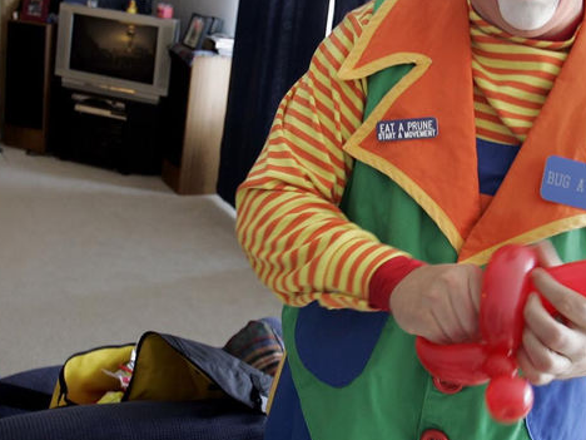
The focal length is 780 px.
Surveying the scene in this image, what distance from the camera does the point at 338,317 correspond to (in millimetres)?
829

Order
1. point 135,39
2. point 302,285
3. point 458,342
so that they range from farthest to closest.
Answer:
point 135,39, point 302,285, point 458,342

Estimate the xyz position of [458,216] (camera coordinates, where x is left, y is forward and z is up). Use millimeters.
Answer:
(-161, 767, 5)

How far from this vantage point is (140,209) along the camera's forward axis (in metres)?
4.74

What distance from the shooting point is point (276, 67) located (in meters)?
4.31

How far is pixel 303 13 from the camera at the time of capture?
4077 mm

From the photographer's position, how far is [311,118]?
833mm

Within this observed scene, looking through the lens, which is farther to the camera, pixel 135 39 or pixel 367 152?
pixel 135 39

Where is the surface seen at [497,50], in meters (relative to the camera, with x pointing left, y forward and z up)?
(-0.21, 0.81, 0.18)

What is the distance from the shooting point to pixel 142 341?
146 cm

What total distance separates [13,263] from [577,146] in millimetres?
3338

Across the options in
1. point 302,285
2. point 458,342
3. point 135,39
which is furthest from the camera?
point 135,39

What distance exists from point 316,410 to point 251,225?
8.4 inches

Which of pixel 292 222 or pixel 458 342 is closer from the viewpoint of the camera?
pixel 458 342

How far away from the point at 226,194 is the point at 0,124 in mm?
2047

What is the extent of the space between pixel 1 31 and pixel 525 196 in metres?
5.58

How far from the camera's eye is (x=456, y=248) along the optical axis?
773mm

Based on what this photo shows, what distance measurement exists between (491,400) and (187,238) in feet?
12.6

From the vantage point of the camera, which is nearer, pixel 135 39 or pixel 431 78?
pixel 431 78

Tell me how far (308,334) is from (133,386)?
2.25 feet

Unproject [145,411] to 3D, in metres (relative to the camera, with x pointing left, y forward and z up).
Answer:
(0.24, 1.31, -0.31)

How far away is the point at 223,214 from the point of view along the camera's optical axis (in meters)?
4.88

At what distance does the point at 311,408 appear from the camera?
0.86 m
